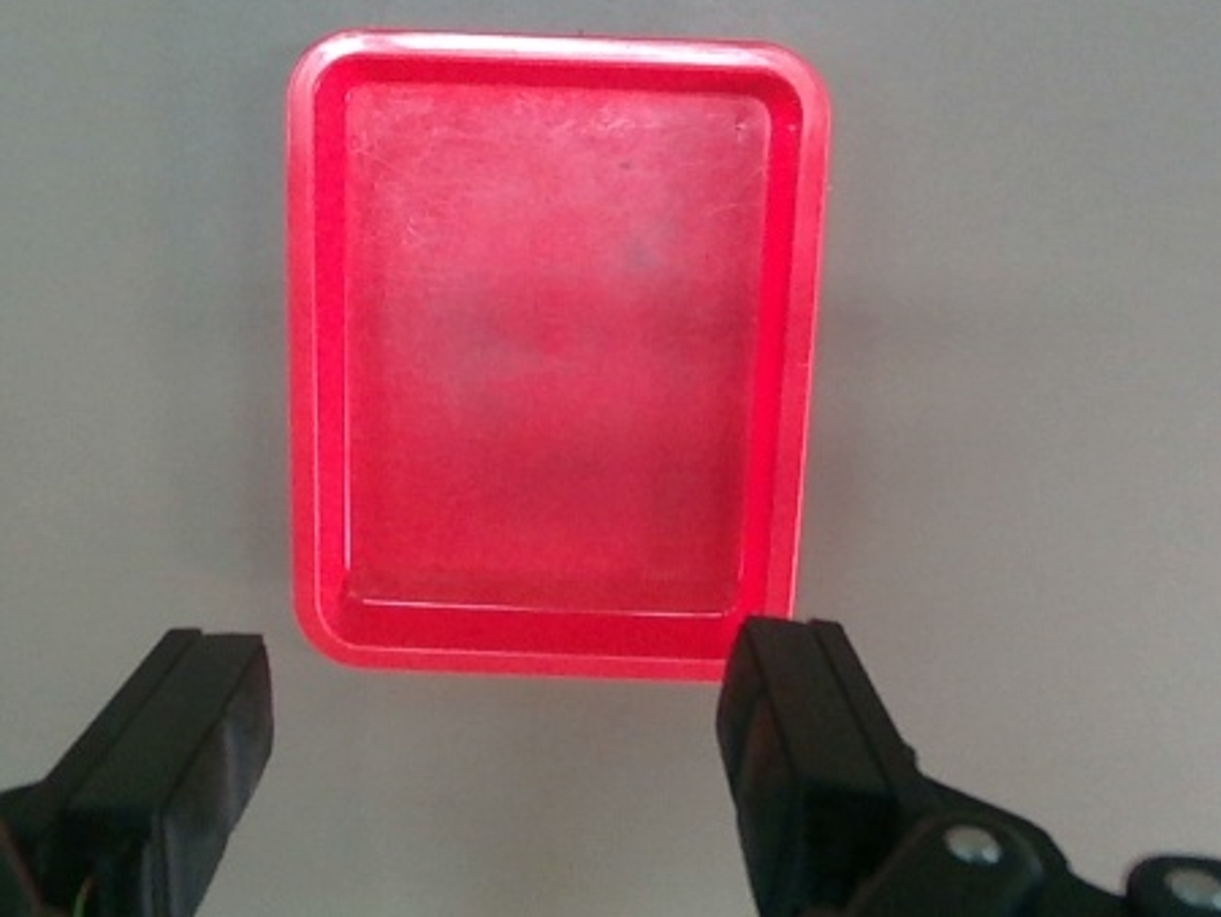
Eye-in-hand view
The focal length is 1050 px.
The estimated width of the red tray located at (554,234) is 265 millimeters.
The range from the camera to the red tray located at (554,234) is 551 millimeters.
